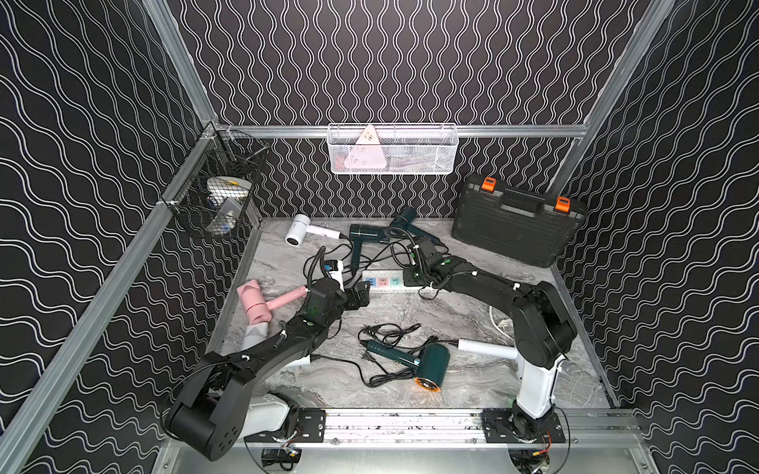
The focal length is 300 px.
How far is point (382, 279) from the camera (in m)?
1.01
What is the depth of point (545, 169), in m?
1.08
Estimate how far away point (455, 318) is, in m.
0.96
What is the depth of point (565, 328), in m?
0.53
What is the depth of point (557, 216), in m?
0.89
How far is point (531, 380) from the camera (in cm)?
59.2
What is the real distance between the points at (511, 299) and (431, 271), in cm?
20.6
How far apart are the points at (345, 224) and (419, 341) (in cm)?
55.6
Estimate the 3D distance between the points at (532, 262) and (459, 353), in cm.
45.0
